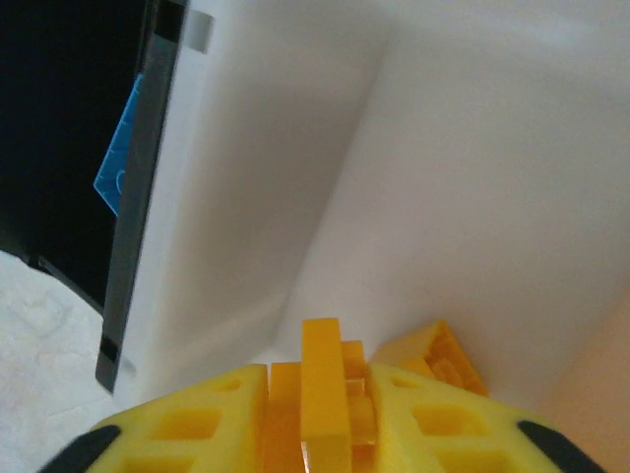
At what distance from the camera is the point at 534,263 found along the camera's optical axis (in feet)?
0.41

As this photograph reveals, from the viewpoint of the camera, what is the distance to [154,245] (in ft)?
0.34

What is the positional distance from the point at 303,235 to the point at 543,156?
88 millimetres

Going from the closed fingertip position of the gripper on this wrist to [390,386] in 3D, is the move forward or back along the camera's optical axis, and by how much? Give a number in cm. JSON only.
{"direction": "back", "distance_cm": 1.7}

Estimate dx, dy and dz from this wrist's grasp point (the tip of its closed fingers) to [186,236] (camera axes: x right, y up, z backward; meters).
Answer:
(-0.037, 0.036, -0.017)

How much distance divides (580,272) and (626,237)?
1.5cm

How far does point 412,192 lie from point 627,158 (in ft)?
0.20

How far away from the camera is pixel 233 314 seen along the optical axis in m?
0.15

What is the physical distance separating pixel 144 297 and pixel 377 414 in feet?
0.23

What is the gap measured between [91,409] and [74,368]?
0.03 m

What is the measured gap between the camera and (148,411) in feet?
0.22

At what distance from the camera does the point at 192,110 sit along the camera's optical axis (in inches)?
3.67

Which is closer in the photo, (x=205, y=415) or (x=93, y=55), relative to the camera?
(x=205, y=415)

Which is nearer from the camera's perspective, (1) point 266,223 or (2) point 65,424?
(1) point 266,223

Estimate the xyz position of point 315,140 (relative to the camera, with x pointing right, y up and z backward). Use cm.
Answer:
(0.2, 3.5, -13.8)

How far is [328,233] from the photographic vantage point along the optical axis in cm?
15.7

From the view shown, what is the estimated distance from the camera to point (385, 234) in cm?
14.5

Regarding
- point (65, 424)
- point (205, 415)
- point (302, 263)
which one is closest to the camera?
point (205, 415)

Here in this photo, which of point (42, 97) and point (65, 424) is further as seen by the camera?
point (65, 424)

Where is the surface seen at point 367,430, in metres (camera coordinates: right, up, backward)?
(0.011, -0.037, -0.074)

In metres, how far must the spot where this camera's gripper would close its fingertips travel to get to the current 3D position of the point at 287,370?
0.008

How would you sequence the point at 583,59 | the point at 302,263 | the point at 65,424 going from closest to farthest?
the point at 583,59
the point at 302,263
the point at 65,424

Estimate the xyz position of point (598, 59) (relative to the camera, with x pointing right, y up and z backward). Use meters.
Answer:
(0.079, 0.049, -0.105)

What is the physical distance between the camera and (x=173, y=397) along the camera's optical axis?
0.07 meters

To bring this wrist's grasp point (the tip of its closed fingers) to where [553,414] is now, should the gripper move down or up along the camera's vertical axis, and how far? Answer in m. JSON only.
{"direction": "down", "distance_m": 0.024}

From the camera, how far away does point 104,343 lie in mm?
115

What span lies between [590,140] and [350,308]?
9.9 centimetres
